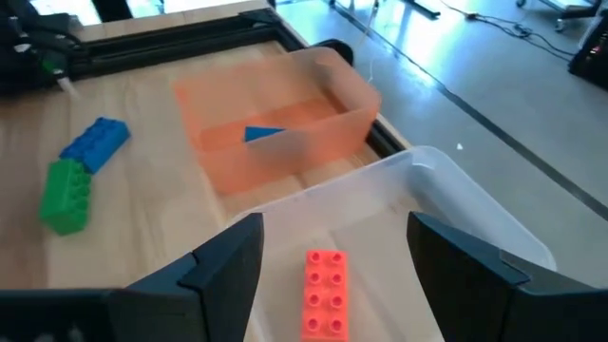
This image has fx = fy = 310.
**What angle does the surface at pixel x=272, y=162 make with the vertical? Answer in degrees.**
about 3°

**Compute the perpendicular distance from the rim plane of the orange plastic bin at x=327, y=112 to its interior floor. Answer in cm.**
about 6.0 cm

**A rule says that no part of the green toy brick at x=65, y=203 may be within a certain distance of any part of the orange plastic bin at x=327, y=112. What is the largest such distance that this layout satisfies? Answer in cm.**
about 9.7 cm

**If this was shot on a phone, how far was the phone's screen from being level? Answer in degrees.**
about 41°

